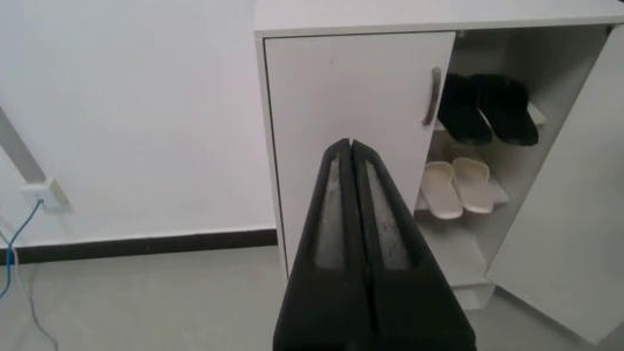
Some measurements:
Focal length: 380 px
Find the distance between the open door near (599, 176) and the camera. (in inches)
29
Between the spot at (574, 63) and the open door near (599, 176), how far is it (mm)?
229
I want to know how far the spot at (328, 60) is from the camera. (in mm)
564
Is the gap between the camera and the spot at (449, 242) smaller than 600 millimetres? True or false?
False.
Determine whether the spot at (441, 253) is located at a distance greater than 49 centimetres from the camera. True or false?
True.
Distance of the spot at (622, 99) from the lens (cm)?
64
